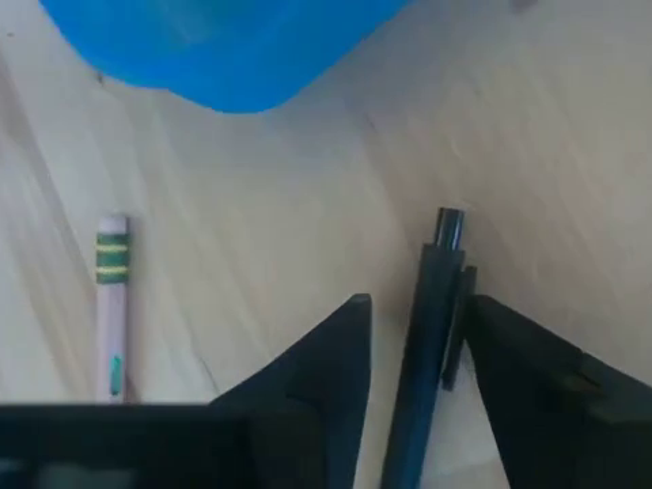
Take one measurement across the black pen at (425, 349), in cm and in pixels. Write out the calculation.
Actual span ≈ 1.2 cm
Edge pixels: (404, 346), (458, 355)
Span in the image = sqrt((458 - 404)^2 + (355 - 346)^2) = 55 px
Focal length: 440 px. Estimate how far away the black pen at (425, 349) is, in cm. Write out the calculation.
Depth = focal length * actual span / span in the image = 440 * 1.2 / 55 = 9.6 cm
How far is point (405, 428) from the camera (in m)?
0.10
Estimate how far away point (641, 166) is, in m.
0.09
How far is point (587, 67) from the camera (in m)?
0.09
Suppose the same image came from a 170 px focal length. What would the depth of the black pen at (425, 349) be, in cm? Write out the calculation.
Depth = focal length * actual span / span in the image = 170 * 1.2 / 55 = 3.7 cm
